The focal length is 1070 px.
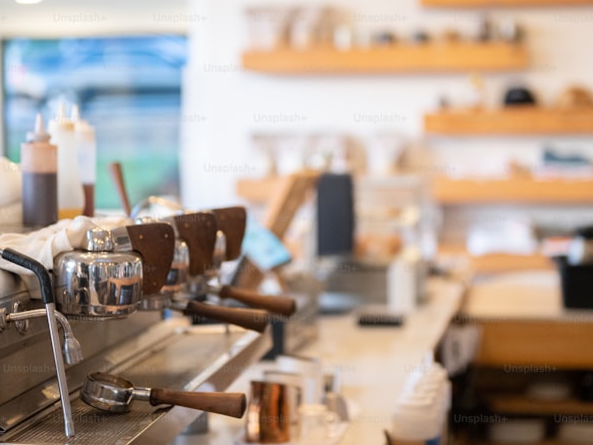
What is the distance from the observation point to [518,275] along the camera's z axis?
16.9 ft

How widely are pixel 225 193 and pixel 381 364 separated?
131 inches

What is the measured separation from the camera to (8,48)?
9215 mm

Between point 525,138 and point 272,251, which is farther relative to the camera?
point 525,138

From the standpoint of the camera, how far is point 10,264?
4.88 feet

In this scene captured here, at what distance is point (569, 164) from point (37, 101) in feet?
17.1

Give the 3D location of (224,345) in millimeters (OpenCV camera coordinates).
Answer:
(-146, 250, 2193)

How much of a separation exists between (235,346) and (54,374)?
21.1 inches

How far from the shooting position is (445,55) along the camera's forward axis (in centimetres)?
572

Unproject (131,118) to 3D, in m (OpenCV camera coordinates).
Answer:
(-1.45, -0.91, 9.38)

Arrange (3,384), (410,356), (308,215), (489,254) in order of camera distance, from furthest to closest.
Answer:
1. (489,254)
2. (308,215)
3. (410,356)
4. (3,384)

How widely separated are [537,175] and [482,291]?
1.55 metres

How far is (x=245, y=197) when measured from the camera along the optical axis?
19.4 feet

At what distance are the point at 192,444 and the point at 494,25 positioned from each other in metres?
4.12

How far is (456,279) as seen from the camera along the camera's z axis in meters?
4.51

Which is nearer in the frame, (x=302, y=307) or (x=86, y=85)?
(x=302, y=307)

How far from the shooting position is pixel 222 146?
6.08 metres

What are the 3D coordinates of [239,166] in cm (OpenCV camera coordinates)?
(-32, -32, 608)

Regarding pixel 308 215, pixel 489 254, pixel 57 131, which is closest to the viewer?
pixel 57 131

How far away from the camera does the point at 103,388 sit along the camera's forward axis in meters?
1.58

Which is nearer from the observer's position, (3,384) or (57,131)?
(3,384)

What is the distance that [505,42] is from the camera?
5.69 metres

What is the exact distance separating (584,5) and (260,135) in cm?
189
